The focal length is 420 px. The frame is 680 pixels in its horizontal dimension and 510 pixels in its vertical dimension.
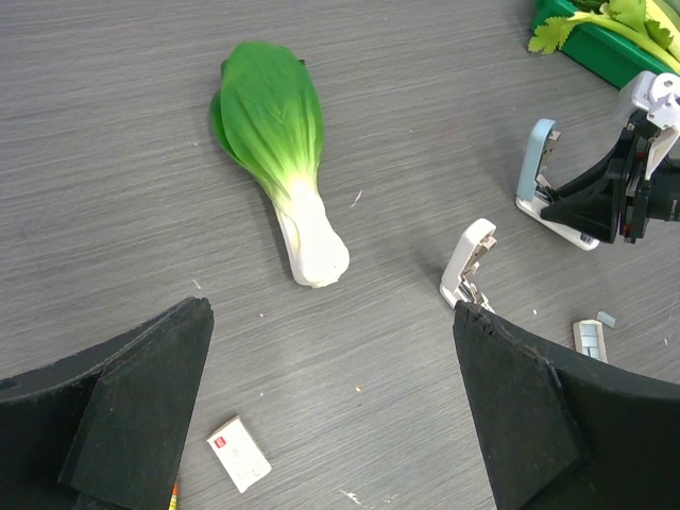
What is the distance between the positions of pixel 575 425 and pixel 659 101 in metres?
0.358

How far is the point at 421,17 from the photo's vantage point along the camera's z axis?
53.4 centimetres

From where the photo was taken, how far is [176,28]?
0.450m

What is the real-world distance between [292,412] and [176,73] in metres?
0.365

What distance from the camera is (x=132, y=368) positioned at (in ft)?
0.299

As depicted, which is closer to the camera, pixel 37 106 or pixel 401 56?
pixel 37 106

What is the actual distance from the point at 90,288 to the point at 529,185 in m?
0.454

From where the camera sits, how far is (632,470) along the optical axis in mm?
62

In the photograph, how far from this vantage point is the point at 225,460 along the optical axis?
1.148 ft

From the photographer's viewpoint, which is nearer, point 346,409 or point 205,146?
point 346,409

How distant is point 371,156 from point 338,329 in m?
0.196

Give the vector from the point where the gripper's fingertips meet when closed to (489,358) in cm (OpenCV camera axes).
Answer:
(4.4, 1.0, -3.4)

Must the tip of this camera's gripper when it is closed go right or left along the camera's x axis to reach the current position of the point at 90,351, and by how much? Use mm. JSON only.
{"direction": "left", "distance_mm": 53}

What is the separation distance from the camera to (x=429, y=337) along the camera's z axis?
0.436 m

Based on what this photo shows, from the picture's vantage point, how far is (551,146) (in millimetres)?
427

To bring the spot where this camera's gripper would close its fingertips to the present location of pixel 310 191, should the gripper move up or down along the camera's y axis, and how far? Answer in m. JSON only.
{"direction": "up", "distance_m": 0.079}

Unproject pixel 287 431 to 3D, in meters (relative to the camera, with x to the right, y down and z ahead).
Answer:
(-0.049, 0.161, 0.382)

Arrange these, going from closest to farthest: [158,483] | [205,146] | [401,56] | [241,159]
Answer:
[158,483], [241,159], [205,146], [401,56]

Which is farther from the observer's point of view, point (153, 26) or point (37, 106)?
point (153, 26)

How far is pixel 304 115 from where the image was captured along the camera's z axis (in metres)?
0.395

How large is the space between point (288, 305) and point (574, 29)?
0.506m

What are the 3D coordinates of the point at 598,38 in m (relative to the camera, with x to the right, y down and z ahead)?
(0.329, -0.279, 0.527)

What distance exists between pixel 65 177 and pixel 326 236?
0.252 m

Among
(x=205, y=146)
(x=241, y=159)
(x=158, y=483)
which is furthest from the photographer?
(x=205, y=146)

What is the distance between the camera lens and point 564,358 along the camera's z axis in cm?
9.0

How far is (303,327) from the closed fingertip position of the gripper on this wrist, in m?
0.265

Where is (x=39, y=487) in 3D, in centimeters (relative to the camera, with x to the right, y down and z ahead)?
(-4.8, 3.7, 6.6)
